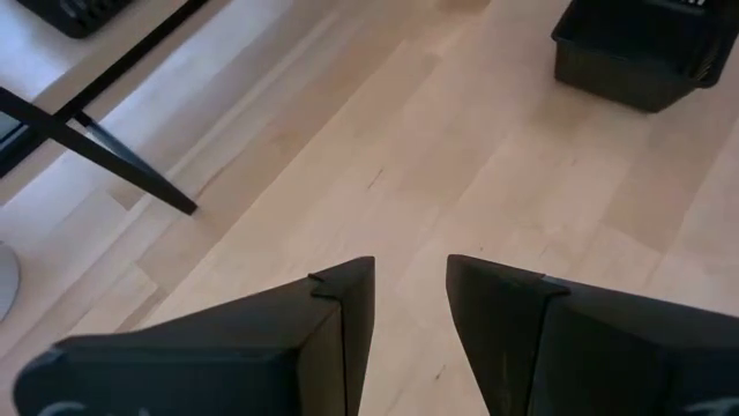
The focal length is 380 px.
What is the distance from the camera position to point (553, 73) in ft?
1.164

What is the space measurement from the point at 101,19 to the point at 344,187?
0.628 feet

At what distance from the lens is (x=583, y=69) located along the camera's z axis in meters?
0.309

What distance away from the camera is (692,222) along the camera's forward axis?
0.279 meters

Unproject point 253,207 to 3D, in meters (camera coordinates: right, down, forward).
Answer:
(-0.102, -0.004, 0.320)

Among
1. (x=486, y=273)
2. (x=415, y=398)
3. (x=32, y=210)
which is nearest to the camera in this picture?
(x=486, y=273)

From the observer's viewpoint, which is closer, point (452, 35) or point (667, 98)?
point (667, 98)

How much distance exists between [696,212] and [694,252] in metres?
0.035

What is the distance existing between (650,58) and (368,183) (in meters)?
0.284

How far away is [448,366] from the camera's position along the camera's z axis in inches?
9.89

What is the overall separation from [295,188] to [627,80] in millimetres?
286

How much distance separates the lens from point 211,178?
1.106 ft

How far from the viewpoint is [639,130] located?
1.047 feet

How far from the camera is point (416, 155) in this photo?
32.8cm

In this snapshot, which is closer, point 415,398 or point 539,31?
point 415,398

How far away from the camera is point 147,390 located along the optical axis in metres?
0.037

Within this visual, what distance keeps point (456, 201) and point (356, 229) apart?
85 millimetres

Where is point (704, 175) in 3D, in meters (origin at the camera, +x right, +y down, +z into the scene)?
(0.265, -0.029, 0.295)

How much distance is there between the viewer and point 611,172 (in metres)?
0.304

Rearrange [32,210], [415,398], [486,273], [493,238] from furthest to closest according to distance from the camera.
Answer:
[32,210] → [493,238] → [415,398] → [486,273]

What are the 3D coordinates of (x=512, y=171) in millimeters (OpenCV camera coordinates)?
(116, -33, 312)

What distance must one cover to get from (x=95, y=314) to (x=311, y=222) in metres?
0.182

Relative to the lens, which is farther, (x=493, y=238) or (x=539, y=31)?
(x=539, y=31)
